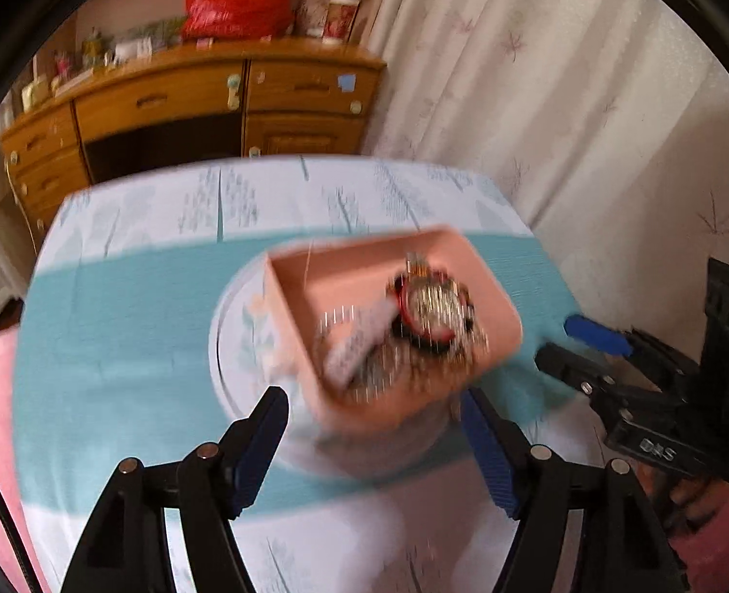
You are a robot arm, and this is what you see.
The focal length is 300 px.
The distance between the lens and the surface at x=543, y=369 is 14.5 cm.
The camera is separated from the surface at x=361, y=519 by 15.4 cm.
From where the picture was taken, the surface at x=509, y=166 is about 43.1 cm away.
